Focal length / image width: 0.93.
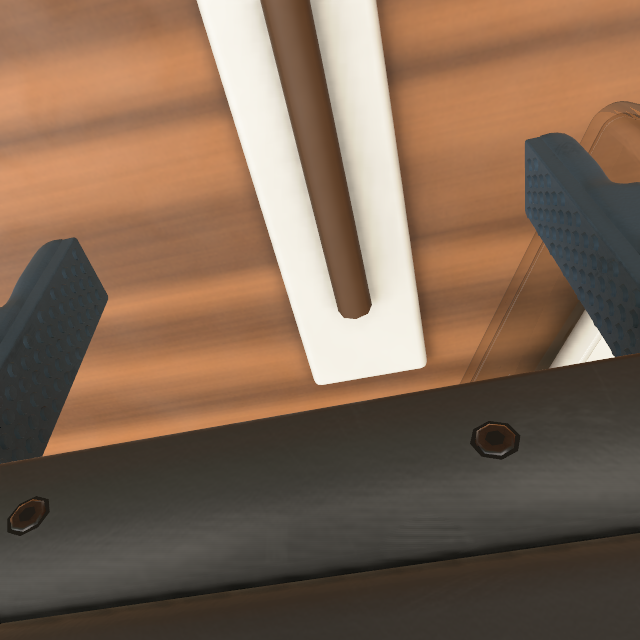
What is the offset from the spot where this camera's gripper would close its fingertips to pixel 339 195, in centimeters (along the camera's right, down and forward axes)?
(1.3, -2.5, 8.5)

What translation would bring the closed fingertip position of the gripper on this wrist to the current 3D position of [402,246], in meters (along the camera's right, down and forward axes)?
(0.041, -0.008, 0.112)

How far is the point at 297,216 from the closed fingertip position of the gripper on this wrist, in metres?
0.103

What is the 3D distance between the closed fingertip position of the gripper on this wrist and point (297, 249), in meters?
0.112

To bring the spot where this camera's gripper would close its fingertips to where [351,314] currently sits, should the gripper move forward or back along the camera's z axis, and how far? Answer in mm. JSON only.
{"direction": "forward", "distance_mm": 123}

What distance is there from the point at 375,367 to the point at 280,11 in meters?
0.173

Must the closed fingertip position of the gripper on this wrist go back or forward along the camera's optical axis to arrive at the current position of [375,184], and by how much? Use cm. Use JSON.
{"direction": "forward", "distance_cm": 9.3}

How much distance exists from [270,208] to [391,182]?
0.051 meters

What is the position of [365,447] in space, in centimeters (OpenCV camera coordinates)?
(0.5, 1.3, 6.2)

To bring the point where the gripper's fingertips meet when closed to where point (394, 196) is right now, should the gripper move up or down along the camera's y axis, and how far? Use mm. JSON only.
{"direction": "up", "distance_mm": 27}

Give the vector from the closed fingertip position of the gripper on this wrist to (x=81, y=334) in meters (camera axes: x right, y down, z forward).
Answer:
(-0.052, 0.028, -0.008)

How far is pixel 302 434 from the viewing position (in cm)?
6.6

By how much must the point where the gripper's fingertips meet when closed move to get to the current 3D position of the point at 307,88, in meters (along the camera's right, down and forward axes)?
(0.001, -0.057, 0.058)

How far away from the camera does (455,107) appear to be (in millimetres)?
233

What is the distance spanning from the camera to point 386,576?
5.2cm

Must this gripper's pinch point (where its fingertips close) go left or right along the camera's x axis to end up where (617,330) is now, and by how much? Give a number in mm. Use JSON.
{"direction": "right", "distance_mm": 56}

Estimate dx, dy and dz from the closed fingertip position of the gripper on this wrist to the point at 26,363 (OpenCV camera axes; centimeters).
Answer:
(-5.4, 3.3, -3.1)

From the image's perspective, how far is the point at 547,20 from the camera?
214 mm

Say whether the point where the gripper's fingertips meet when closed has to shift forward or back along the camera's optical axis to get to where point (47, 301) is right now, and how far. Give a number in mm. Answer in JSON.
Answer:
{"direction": "back", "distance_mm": 18}
